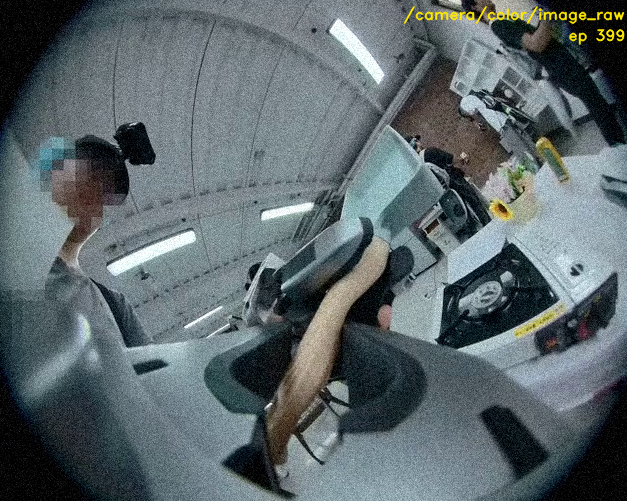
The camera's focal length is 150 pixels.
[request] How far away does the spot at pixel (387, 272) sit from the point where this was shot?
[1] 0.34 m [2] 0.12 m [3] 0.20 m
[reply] [2]
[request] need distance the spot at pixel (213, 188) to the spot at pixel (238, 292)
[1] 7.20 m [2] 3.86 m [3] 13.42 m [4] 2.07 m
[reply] [2]
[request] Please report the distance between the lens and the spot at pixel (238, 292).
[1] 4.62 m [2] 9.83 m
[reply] [1]
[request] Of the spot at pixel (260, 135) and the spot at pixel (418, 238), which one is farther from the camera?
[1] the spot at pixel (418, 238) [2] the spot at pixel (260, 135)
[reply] [1]
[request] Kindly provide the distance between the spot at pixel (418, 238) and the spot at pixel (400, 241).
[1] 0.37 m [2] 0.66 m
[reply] [1]
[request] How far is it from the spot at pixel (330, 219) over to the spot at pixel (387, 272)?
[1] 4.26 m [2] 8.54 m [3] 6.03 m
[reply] [1]
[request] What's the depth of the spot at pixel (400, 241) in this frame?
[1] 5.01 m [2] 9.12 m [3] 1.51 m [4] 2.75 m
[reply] [4]
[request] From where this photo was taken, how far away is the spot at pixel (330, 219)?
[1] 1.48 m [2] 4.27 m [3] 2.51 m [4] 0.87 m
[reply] [2]
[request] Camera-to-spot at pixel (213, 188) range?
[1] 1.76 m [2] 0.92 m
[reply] [1]
